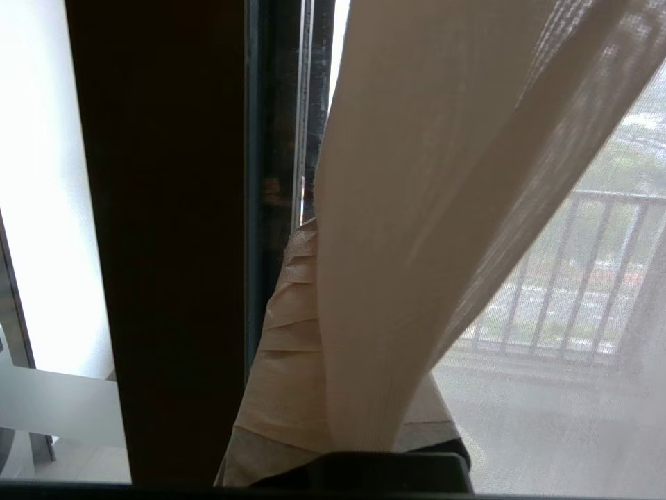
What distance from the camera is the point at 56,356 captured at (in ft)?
4.897

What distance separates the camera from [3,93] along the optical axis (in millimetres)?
1166

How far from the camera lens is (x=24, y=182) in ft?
4.175

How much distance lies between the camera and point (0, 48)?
1.144 m

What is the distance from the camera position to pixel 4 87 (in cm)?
117.0

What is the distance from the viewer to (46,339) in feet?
4.710

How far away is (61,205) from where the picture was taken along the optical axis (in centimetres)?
145.6

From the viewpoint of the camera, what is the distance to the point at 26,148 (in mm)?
1268

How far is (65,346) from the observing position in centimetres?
154.4
